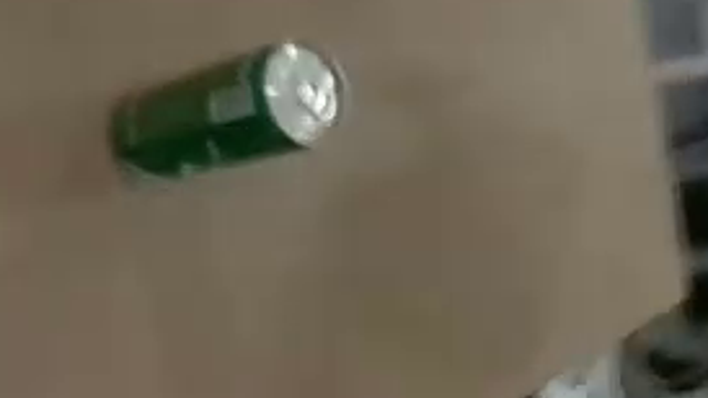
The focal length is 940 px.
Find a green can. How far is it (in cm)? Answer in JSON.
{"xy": [228, 112], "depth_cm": 41.3}
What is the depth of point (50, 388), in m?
0.438
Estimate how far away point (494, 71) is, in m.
0.772
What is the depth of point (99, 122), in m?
0.470
